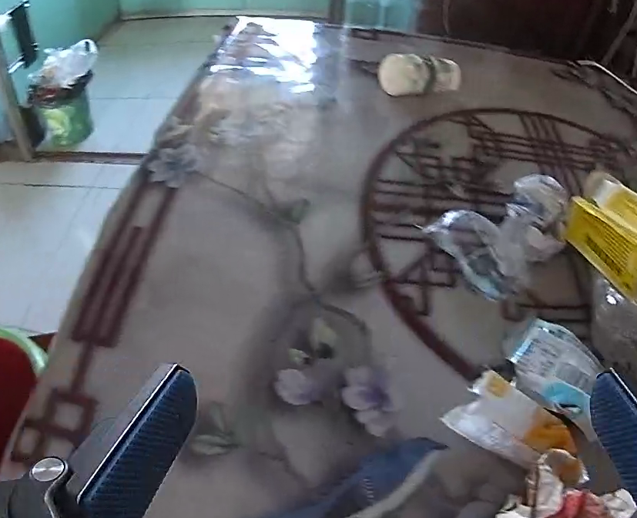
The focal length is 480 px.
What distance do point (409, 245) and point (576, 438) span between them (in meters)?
0.215

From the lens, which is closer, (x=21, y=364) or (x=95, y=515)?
(x=95, y=515)

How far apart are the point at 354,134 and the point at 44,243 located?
4.277ft

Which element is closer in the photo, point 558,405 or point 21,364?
point 558,405

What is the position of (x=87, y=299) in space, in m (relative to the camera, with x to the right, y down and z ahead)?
(-0.195, 0.036, 0.364)

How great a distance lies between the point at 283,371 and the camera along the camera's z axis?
33.1cm

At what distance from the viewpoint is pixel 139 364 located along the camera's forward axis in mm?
329

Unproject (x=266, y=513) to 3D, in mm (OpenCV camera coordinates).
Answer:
(-37, 159, 265)

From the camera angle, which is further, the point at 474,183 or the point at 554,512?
the point at 474,183

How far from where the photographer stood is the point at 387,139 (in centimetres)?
50.9

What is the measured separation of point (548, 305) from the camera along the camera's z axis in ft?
1.202

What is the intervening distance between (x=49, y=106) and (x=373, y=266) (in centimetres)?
169.7

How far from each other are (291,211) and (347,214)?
0.169 ft

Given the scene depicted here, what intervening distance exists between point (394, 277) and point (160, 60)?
2232 mm

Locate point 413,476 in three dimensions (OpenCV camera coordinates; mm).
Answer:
(57, 143, 281)

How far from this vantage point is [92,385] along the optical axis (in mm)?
315

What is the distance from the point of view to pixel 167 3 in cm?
248.2

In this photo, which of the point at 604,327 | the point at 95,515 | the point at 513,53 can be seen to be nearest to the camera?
the point at 95,515

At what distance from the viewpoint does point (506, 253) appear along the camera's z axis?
0.379m

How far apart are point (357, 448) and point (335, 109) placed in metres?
0.393

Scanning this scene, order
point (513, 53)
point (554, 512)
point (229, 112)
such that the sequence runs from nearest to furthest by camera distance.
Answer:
point (554, 512)
point (229, 112)
point (513, 53)

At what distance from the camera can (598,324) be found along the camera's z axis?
0.315m

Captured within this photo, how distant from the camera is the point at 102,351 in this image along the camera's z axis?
334 mm
